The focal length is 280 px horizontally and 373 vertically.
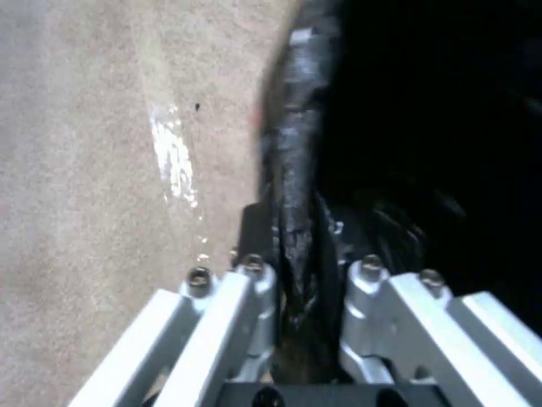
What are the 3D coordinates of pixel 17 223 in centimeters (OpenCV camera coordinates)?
(-31.8, 1.8, 34.1)

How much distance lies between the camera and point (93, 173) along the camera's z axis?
1.234 feet

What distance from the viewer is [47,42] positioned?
436 millimetres

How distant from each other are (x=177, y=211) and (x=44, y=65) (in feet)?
0.925

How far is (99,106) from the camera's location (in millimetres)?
409

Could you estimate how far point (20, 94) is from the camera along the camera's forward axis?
39.9cm

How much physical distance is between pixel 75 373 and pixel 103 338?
0.114 ft

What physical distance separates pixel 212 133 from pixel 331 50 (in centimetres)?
32.1

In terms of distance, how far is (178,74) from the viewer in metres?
0.448

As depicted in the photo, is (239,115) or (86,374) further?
(239,115)

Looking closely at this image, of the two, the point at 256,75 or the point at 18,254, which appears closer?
the point at 18,254

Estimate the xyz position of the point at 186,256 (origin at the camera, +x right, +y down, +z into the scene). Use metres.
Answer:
(-0.111, 0.052, 0.360)

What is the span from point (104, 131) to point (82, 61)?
11.3 cm

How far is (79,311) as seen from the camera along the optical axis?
321 mm

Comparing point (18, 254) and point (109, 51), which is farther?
point (109, 51)

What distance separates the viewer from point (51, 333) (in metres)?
0.308

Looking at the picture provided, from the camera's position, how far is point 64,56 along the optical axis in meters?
0.431

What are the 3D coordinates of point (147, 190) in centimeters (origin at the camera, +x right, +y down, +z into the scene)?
(-17.1, -1.3, 37.9)

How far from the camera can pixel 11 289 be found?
0.315 m

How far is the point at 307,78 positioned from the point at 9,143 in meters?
0.449

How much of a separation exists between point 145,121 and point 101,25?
0.174 meters

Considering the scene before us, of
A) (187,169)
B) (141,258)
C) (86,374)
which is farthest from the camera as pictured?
(187,169)

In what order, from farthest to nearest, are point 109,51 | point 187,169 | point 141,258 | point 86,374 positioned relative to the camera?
1. point 109,51
2. point 187,169
3. point 141,258
4. point 86,374
